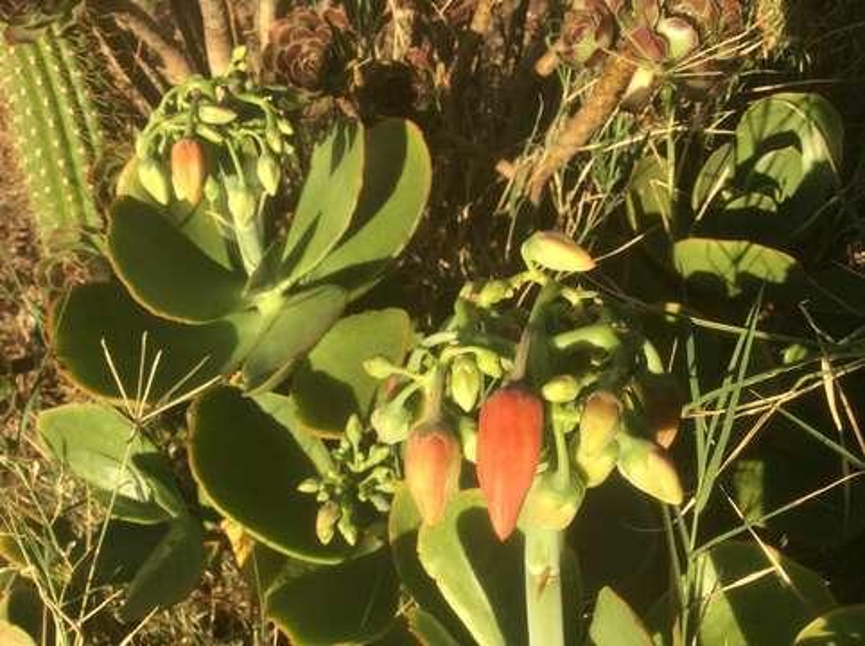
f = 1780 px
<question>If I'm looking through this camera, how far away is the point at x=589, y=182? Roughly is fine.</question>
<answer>45in</answer>
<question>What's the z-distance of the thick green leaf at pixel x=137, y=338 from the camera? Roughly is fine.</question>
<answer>40in</answer>
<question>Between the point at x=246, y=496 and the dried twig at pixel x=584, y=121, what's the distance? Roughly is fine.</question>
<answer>11in</answer>
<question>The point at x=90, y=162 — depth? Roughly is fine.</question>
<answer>47in</answer>
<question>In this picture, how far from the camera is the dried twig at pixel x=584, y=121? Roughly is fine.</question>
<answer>40in</answer>
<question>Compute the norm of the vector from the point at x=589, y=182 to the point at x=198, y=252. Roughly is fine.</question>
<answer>10in</answer>
